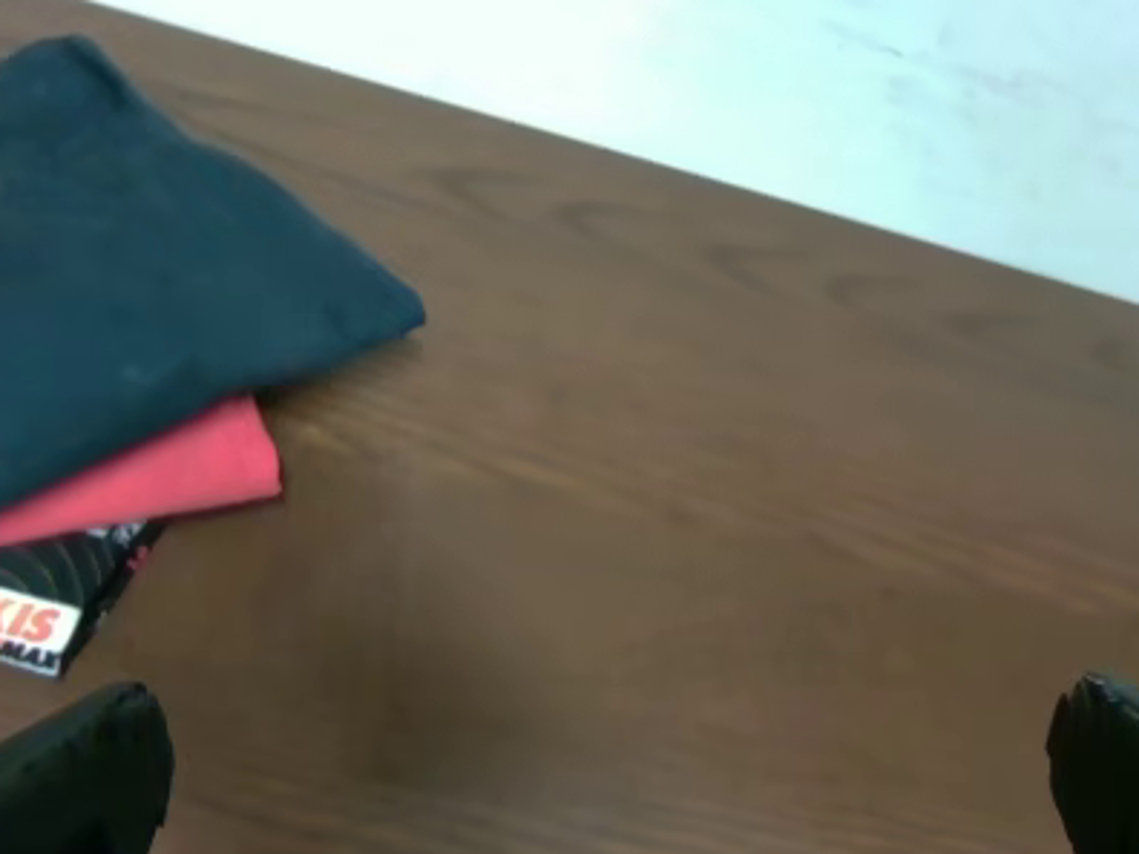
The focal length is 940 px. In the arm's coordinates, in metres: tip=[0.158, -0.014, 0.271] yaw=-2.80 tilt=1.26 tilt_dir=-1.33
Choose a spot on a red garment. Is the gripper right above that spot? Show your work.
Red garment: pixel (208, 467)
Spot straight below the gripper: below the picture
Gap right in the picture ~ -0.095 m
Gap up in the picture ~ 0.205 m
Picture right, in the arm's axes = (cos(yaw), sin(yaw)) = (cos(-2.80), sin(-2.80)) = (-0.942, -0.335)
Picture up, in the arm's axes = (-sin(yaw), cos(yaw)) = (0.335, -0.942)
Move = gap right * picture right + gap up * picture up = -0.095 * (-0.942, -0.335) + 0.205 * (0.335, -0.942) = (0.158, -0.161) m
New position = tip + move = (0.158, -0.014) + (0.158, -0.161) = (0.316, -0.175) m
Length of the move = sqrt(0.158**2 + (-0.161)**2) = 0.226 m
Lined up (within 0.02 m)? 0.226 >= 0.02, so no
